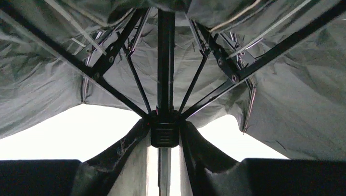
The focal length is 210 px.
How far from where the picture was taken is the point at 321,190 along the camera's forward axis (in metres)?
0.03

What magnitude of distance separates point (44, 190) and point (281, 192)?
3.6 centimetres

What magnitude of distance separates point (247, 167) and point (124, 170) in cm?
4.4

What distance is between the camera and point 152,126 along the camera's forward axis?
0.13 metres

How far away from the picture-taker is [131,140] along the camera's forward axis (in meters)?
0.10

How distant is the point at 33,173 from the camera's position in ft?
0.11

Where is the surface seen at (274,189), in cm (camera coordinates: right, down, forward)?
(1.5, 1.4, 3.2)

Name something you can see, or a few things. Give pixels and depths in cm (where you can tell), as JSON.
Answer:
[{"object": "black runner", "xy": [164, 131], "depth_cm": 13.0}, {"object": "ribs", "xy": [111, 56]}]

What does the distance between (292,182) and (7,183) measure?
44 mm

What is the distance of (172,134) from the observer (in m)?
0.13

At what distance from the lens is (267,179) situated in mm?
33

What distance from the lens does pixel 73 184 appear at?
0.04 metres

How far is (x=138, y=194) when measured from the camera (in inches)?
3.72

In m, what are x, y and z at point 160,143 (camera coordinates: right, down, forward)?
(-0.008, 0.028, 0.130)
